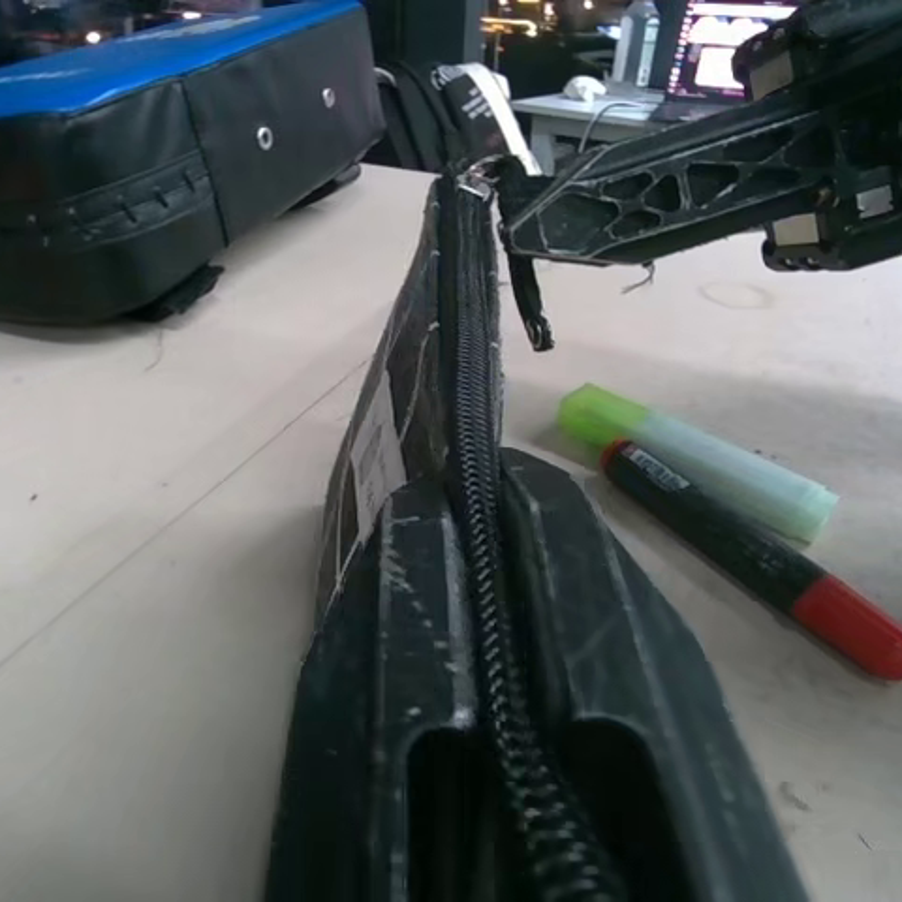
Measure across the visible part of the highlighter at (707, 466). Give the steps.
True size ≈ 11.1 cm
Endpoints: (567, 396), (824, 525)
Size in pixels = √((824 - 567)² + (525 - 396)²) = 288 px
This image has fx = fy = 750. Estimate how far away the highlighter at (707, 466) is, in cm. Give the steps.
Distance from the camera = focal length × true size / size in pixels = 750 × 11.1 / 288 = 28.9 cm
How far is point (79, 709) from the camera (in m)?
0.196
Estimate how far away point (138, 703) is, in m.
0.199
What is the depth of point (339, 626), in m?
0.066
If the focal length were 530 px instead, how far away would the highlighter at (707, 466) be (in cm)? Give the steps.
Distance from the camera = focal length × true size / size in pixels = 530 × 11.1 / 288 = 20.4 cm
